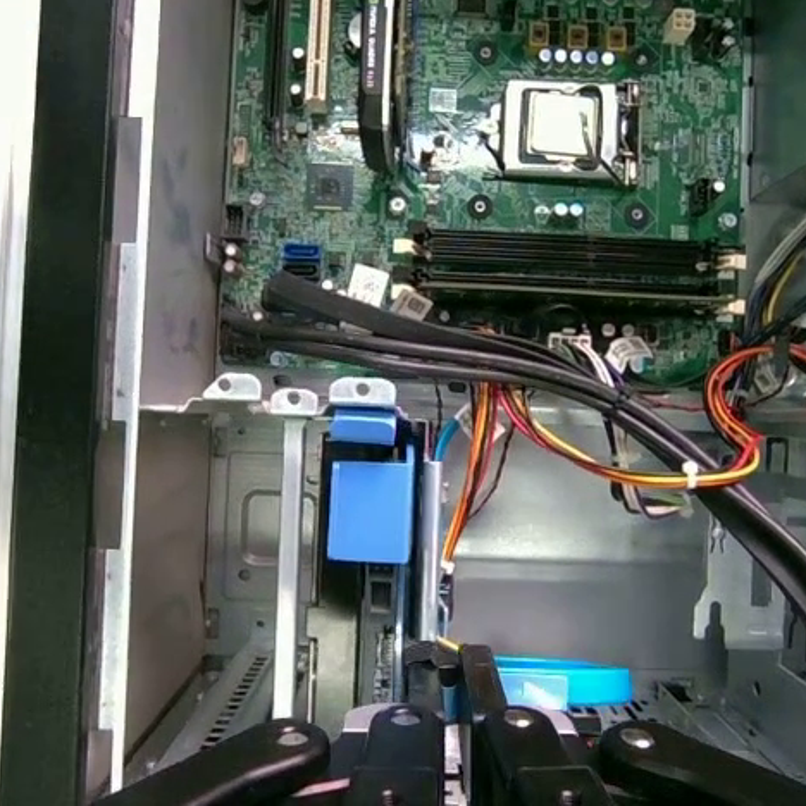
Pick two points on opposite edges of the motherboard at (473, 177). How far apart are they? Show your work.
True size ≈ 24.6 cm
Edges: (226, 173), (739, 183)
Apparent size = √((739 − 226)² + (183 − 173)²) = 513 px
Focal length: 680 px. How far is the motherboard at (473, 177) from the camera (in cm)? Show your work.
Distance from the camera = focal length × true size / apparent size = 680 × 24.6 / 513 = 32.6 cm
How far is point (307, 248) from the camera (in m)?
0.318
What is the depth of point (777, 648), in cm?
27.6
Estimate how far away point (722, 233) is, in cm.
32.2
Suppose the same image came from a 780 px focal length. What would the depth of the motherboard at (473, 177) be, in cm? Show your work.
Distance from the camera = focal length × true size / apparent size = 780 × 24.6 / 513 = 37.4 cm
